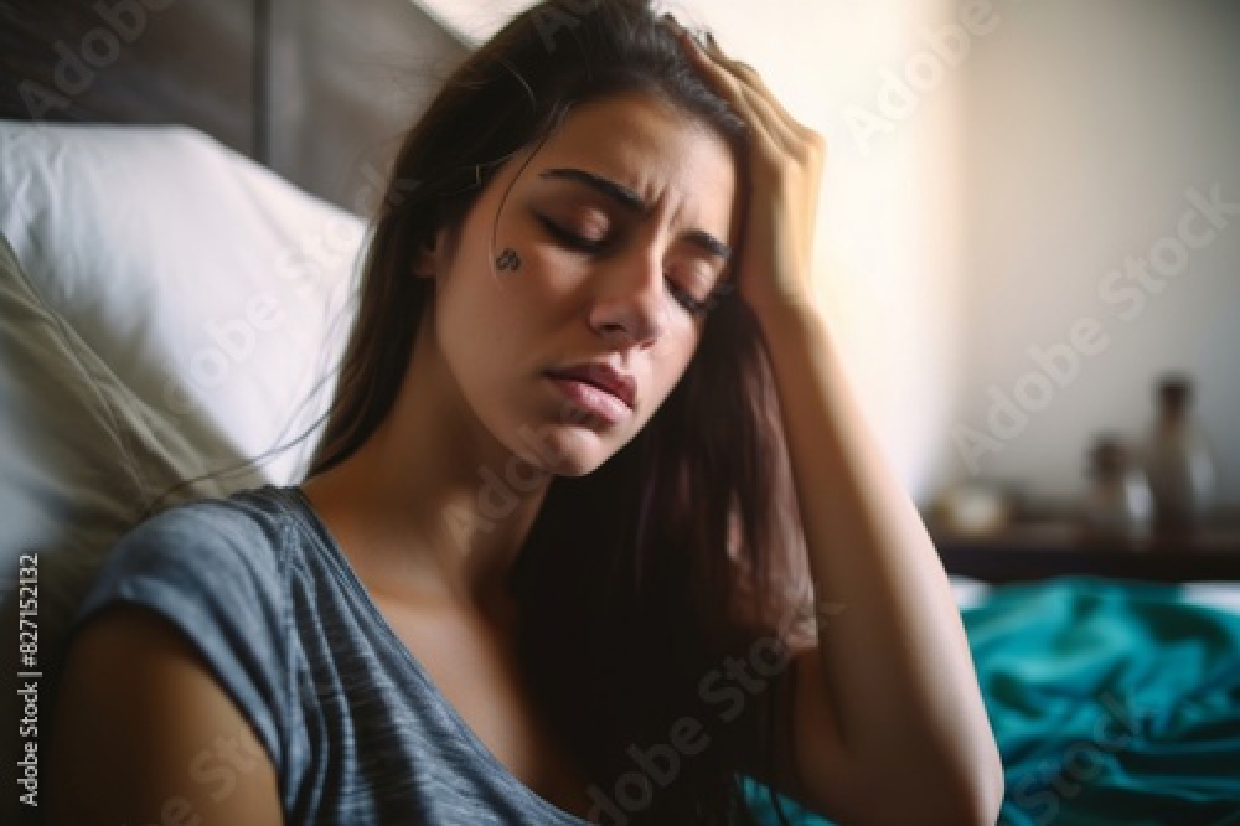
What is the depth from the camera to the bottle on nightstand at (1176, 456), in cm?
215.2
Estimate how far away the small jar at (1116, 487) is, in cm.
207.4
